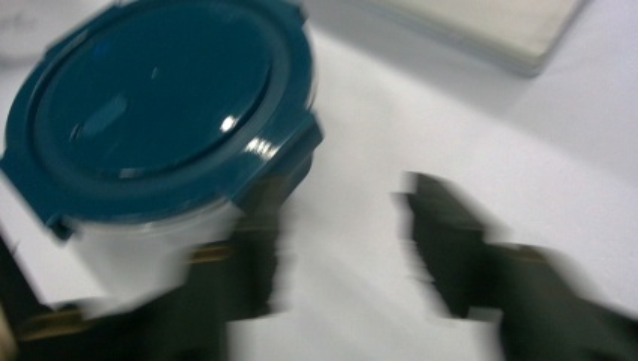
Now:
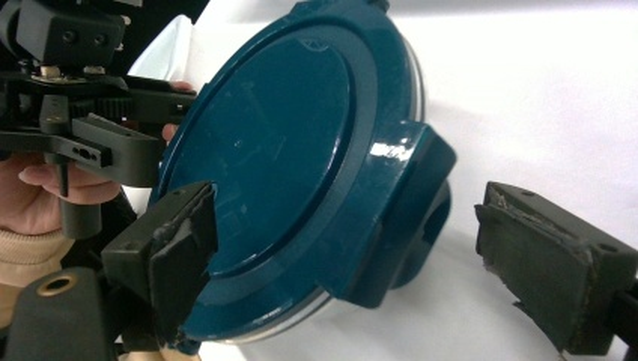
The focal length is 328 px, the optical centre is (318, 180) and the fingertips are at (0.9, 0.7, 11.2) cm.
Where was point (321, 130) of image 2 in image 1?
[240, 88]
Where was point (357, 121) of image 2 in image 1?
[268, 92]
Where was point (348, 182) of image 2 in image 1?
[250, 135]
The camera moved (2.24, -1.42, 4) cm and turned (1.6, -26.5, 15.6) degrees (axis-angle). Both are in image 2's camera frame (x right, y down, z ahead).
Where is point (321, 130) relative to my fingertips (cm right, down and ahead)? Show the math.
Match in image 1: (240, 88)
Lens distortion: small
Corrected for the turn = (240, 88) rotated by (-1.6, 26.5, -15.6) degrees = (372, 102)
Parallax in x = 372 − 321 = 51 px
Pixels from centre = 372 − 318 = 54 px
Depth = (focal length × move right − pixels from centre × move ahead) ÷ parallax = (328 × 2.24 − 54 × 4) ÷ 51 = (734.72 − 216) ÷ 51 = 518.72 ÷ 51 = 10.2 cm
Right of the camera = (x − centre x) × depth ÷ focal length = (321 − 318) × 10.2 ÷ 328 = 0.1 cm
Down from the camera = (y − centre y) × depth ÷ focal length = (130 − 180) × 10.2 ÷ 328 = -1.6 cm
Offset = (right, down, depth) − fingertips = (0.1, -1.6, 10.2) − (0.9, 0.7, 11.2) = (-0.8, -2.3, -1.0) cm
Between the fingers? no
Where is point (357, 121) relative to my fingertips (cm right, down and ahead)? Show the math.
Match in image 1: (268, 92)
Lens distortion: small
Corrected for the turn = (268, 92) rotated by (-1.6, 26.5, -15.6) degrees = (400, 96)
Parallax in x = 400 − 357 = 43 px
Pixels from centre = 400 − 318 = 82 px
Depth = (focal length × move right − pixels from centre × move ahead) ÷ parallax = (328 × 2.24 − 82 × 4) ÷ 43 = (734.72 − 328) ÷ 43 = 406.72 ÷ 43 = 9.5 cm
Right of the camera = (x − centre x) × depth ÷ focal length = (357 − 318) × 9.5 ÷ 328 = 1.1 cm
Down from the camera = (y − centre y) × depth ÷ focal length = (121 − 180) × 9.5 ÷ 328 = -1.7 cm
Offset = (right, down, depth) − fingertips = (1.1, -1.7, 9.5) − (0.9, 0.7, 11.2) = (0.2, -2.4, -1.7) cm
Between the fingers? no
